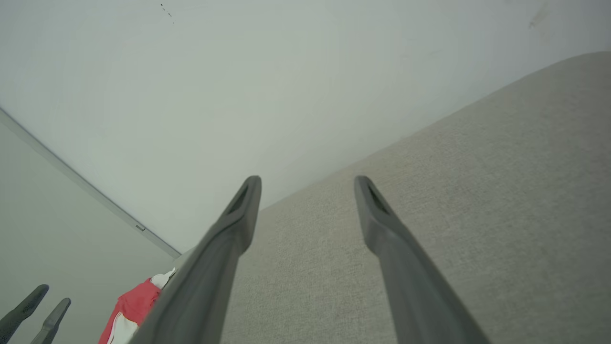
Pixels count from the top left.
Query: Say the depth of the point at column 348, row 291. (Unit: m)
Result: 0.248
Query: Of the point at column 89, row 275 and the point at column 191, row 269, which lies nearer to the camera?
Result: point at column 191, row 269
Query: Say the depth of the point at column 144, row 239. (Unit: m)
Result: 0.976
